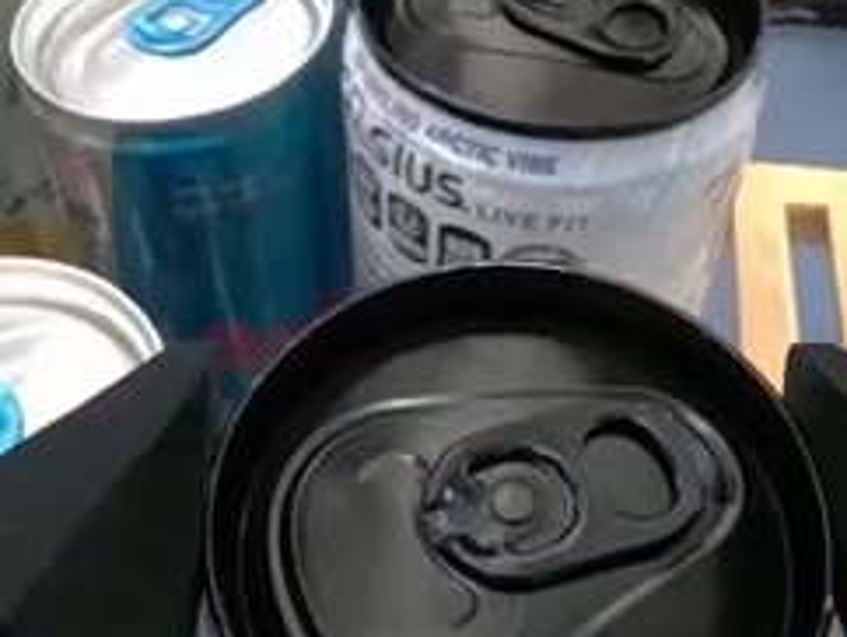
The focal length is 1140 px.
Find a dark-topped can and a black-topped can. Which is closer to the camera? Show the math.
Dark-topped can: at (558, 12), depth: about 15.2 cm
Black-topped can: at (519, 509), depth: about 9.4 cm
Compare the depths: 9.4 < 15.2
Answer: black-topped can
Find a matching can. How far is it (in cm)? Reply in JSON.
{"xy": [176, 29], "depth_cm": 18.3}
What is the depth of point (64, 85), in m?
0.174
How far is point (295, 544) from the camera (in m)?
0.095
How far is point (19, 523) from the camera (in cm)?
7.0
